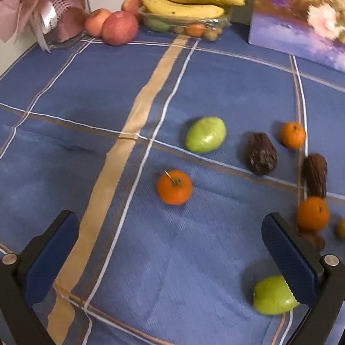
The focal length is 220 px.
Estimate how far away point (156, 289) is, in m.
0.180
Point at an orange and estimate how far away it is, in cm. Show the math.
Pixel: (173, 187)
Endpoints: (155, 187), (192, 187)
Apparent size = 192 - 155 = 37 px
Actual size ~ 3.7 cm
Distance from the camera = focal length * actual size / apparent size = 220 * 3.7 / 37 = 22.0 cm
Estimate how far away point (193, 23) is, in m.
0.381
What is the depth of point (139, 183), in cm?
24.4
